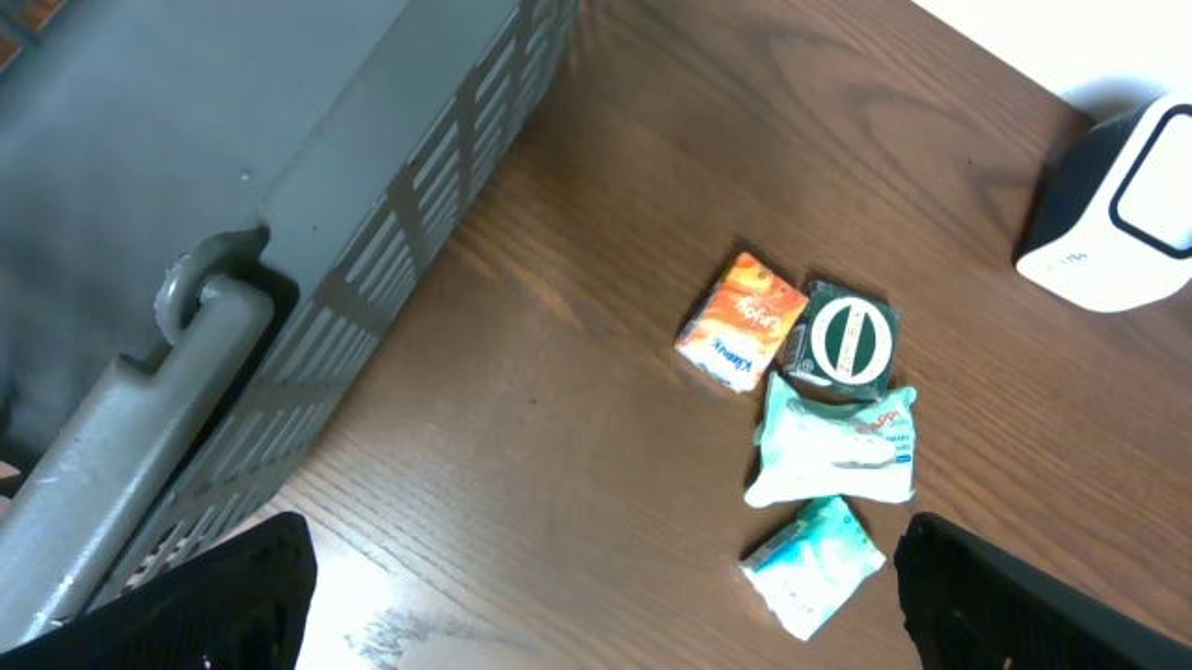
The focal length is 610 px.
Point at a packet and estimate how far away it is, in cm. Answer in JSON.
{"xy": [816, 559], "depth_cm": 35.7}
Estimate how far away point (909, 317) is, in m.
0.424
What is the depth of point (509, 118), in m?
0.284
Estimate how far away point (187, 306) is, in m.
0.096
